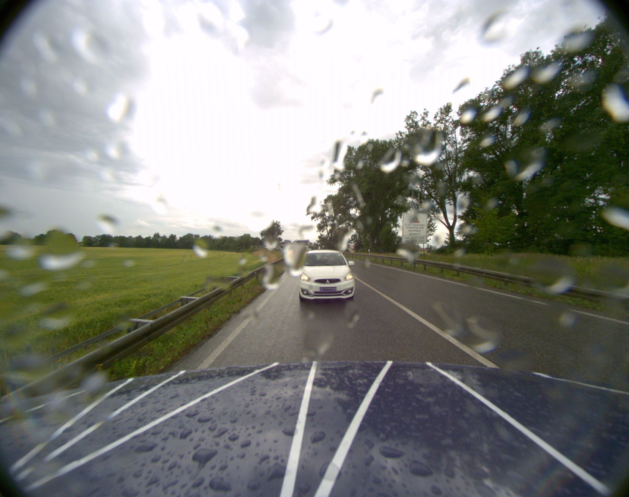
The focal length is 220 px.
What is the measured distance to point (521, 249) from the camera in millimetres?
31837

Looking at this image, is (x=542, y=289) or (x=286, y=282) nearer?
(x=542, y=289)

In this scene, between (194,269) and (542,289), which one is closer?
(542,289)

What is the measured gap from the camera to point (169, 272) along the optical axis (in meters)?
23.3

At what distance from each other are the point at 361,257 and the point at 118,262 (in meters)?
39.3

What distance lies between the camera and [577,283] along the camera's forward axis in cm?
874

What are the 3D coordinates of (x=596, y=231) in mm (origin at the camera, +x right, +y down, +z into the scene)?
(33114, -2303, 26063)

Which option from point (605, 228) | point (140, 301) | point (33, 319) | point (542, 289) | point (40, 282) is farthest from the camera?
point (605, 228)

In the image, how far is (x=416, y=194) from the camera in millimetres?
49329

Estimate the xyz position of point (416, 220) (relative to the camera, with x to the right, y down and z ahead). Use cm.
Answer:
(818, -250, 1795)

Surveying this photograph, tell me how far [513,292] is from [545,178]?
3200 cm

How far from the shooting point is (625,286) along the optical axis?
7739 mm

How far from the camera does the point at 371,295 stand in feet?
24.6

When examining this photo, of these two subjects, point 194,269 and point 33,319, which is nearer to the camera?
point 33,319

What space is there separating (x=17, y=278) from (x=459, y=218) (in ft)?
227

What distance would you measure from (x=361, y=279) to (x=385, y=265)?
873 centimetres

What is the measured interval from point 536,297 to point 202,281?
17.0 meters

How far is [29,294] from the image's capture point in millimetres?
11238

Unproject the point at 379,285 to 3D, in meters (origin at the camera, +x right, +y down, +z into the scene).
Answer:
(2.80, 1.50, 9.66)

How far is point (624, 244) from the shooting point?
71.9 ft

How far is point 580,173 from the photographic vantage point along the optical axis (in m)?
24.4

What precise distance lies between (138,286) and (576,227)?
45406mm

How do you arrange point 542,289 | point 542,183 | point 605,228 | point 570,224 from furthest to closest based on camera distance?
point 542,183
point 570,224
point 605,228
point 542,289
